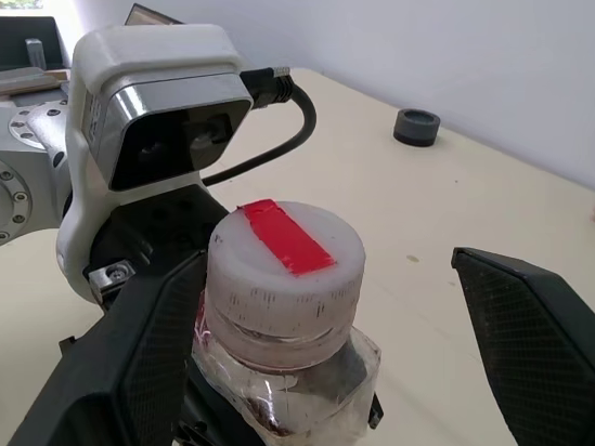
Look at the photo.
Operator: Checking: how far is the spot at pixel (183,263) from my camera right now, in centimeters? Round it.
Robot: 9 centimeters.
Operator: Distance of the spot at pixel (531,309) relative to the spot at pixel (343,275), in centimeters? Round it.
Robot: It comes to 4 centimeters.
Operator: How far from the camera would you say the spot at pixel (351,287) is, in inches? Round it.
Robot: The camera is 4 inches from the spot at pixel (351,287).
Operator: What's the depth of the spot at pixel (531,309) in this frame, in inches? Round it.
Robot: The spot at pixel (531,309) sits about 3 inches away.
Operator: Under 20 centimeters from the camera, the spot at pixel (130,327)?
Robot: yes
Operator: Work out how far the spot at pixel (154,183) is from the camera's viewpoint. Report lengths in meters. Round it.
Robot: 0.17 meters or so.
